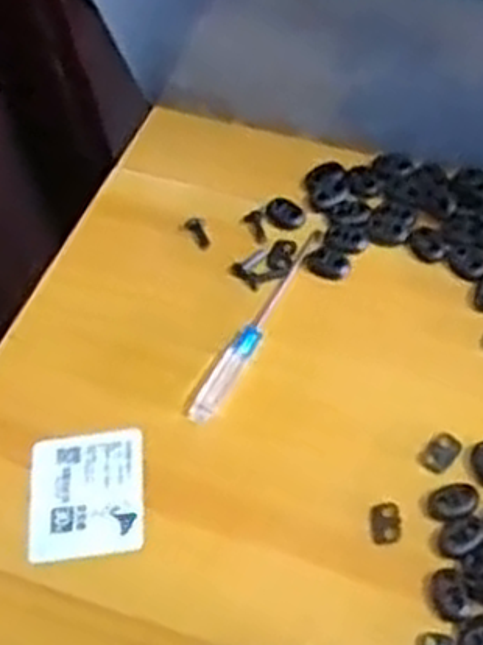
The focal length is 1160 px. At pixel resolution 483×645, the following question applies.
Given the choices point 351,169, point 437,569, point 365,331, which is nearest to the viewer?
point 437,569

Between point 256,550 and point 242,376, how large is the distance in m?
0.086

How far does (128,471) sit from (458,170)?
22.5cm

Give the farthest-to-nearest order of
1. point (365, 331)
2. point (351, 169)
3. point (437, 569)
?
point (351, 169), point (365, 331), point (437, 569)

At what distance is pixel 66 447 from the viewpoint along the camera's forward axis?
532mm

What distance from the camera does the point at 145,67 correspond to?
65.4 cm

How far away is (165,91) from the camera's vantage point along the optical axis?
662 millimetres

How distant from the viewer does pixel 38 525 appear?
513mm

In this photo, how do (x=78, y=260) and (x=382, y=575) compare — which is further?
(x=78, y=260)

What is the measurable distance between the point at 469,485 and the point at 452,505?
0.039ft

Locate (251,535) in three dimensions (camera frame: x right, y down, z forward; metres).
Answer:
(0.005, 0.091, 0.498)

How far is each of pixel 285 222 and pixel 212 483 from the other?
0.490 feet

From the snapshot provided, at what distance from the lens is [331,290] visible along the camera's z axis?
0.564 m

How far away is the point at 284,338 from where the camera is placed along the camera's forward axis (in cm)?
55.2

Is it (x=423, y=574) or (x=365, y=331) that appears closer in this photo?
(x=423, y=574)

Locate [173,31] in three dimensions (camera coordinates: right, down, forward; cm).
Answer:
(-3.8, -16.6, 66.6)

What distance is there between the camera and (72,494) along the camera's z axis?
20.45 inches

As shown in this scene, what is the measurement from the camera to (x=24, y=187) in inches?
26.85

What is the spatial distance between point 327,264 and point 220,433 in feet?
0.343

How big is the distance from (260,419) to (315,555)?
0.070 metres

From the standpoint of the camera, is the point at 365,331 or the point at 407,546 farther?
the point at 365,331

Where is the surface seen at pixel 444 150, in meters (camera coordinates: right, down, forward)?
(0.105, -0.089, 0.596)

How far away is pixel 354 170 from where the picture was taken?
604 millimetres
